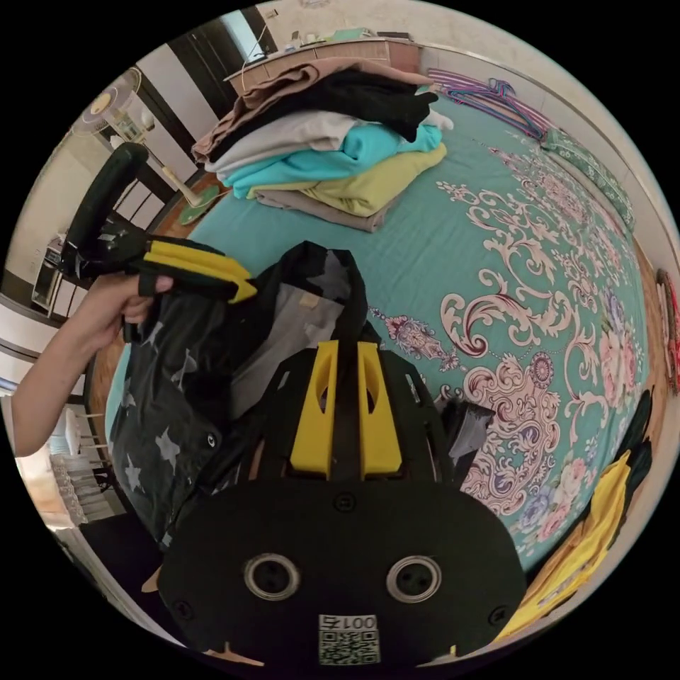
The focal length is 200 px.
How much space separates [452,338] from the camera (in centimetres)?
23.8

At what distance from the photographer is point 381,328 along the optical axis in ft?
0.83

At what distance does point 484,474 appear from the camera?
192mm

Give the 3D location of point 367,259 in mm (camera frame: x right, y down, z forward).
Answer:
(37, -129, 279)

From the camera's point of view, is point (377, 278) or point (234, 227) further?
point (234, 227)

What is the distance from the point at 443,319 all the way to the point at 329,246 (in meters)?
0.20

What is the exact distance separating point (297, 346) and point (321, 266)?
0.12m

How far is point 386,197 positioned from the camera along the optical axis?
248mm

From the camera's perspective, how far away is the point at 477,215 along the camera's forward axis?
0.27 metres

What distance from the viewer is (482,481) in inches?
7.47

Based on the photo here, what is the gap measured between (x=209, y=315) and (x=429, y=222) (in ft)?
1.30

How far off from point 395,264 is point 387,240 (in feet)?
0.16

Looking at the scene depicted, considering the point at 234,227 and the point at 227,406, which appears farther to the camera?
the point at 234,227

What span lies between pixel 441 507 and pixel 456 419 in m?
0.18

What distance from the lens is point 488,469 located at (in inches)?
7.56

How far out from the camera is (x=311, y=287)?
274mm

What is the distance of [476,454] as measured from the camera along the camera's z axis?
19.7 cm

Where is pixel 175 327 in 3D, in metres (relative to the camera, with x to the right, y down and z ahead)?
(-0.308, -0.033, 0.289)

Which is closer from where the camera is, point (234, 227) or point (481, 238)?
point (481, 238)

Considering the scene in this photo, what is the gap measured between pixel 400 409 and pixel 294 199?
0.38m

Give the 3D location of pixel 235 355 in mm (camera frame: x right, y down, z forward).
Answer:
(-152, 14, 257)
